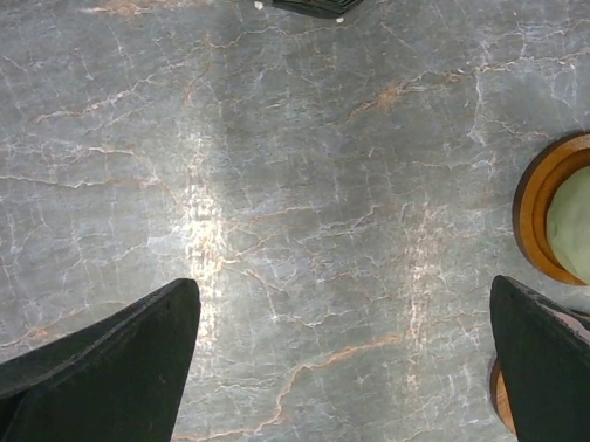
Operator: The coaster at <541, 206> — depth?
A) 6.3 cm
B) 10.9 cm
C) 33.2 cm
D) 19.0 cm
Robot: C
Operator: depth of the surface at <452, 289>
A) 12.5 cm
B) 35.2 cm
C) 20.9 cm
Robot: B
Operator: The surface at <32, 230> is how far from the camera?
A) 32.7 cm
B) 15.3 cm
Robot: A
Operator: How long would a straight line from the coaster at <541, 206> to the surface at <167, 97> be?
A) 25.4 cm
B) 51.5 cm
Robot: A
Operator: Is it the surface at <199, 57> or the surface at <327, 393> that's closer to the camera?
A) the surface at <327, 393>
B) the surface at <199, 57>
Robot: B
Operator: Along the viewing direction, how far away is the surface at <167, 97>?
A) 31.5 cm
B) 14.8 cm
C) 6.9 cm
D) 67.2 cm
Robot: A
